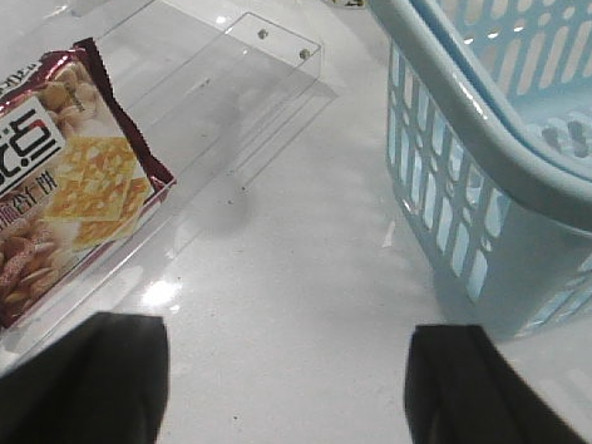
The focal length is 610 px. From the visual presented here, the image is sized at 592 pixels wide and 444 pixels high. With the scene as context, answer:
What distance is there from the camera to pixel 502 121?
0.240m

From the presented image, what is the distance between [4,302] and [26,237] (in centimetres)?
4.0

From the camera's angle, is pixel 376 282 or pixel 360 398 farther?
pixel 376 282

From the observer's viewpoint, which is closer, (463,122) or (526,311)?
(463,122)

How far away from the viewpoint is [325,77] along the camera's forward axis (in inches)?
20.61

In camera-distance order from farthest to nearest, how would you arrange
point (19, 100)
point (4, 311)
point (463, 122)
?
point (4, 311) > point (19, 100) > point (463, 122)

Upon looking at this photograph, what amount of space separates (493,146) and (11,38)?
1.589 feet

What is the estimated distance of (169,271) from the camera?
415 millimetres

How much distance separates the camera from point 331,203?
44.6 centimetres

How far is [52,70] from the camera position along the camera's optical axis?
34.4 cm

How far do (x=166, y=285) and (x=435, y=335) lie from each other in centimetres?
32.2

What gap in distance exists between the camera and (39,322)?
0.390 metres

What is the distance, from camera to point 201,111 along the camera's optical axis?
1.651 feet

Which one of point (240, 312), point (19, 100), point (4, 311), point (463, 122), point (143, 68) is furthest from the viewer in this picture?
point (143, 68)

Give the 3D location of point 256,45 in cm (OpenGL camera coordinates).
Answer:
(-3.5, 15.7, -54.8)

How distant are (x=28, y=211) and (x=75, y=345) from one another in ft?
0.916

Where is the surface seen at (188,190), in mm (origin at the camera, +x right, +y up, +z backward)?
(-80, 24, -455)

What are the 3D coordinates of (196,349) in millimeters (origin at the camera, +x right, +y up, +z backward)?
(-62, -79, -382)

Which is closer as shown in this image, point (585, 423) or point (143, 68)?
point (585, 423)

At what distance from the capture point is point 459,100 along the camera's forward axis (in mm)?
249

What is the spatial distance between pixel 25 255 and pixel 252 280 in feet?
0.457

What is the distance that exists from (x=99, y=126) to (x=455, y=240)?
0.222 meters

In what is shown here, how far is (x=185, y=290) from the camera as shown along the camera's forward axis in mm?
406
